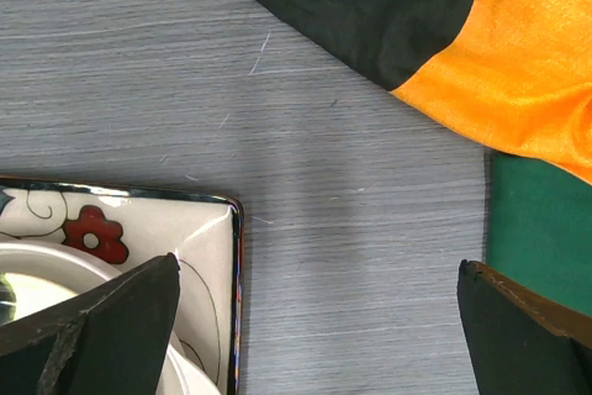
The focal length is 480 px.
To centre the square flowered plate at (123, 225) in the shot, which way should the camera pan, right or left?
left

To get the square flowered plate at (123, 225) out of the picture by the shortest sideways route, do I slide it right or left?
left

